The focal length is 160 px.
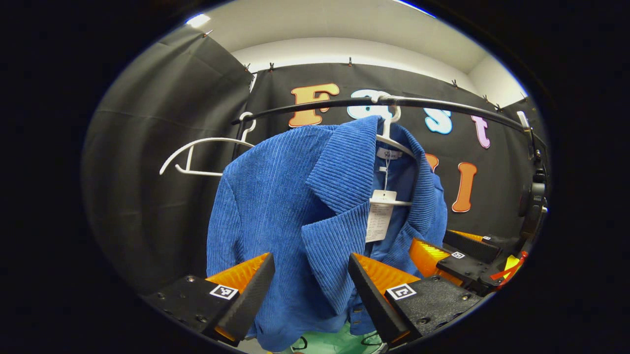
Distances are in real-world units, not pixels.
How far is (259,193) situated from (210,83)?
2.991ft

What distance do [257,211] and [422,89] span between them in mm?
1153

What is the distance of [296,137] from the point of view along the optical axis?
15.0 centimetres

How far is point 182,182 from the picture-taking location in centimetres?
51.5

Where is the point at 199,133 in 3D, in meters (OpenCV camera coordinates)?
(-0.556, -0.253, 0.590)

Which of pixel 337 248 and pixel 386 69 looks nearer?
pixel 337 248

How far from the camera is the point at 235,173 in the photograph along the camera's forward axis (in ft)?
0.425

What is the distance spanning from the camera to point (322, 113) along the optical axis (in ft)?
2.456

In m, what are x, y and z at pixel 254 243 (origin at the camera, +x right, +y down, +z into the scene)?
(-0.057, 0.071, 0.134)

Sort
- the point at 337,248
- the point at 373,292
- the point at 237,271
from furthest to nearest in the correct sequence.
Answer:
the point at 337,248 > the point at 237,271 > the point at 373,292

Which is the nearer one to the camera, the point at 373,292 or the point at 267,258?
the point at 373,292

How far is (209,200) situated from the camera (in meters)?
0.675

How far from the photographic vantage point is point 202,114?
579 millimetres

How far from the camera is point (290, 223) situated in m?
0.146

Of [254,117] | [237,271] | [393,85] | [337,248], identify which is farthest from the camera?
[393,85]

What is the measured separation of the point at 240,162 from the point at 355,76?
3.252 ft

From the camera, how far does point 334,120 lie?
28.78 inches

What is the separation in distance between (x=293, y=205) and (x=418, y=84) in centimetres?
115.0

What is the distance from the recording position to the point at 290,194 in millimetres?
146

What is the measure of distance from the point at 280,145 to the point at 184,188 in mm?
668

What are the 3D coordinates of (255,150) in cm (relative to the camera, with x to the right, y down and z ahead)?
(-5.4, -3.1, 13.8)

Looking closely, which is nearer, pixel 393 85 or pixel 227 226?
pixel 227 226

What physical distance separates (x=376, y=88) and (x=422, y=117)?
32.3 cm
